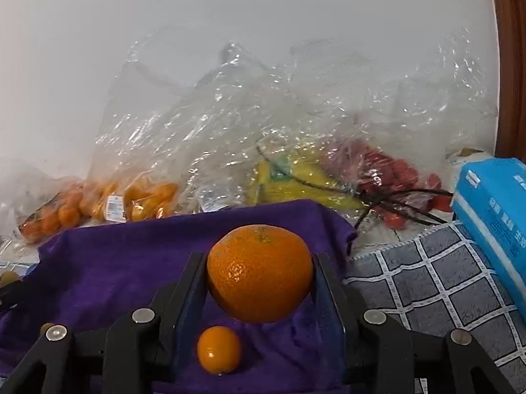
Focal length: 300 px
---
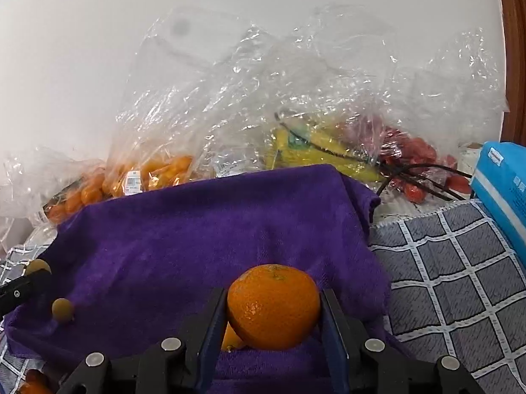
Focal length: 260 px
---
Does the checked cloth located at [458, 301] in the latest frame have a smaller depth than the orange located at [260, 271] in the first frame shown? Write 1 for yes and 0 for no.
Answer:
0
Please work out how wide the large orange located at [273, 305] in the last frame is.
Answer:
3.9cm
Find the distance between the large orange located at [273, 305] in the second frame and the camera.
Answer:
9.8cm
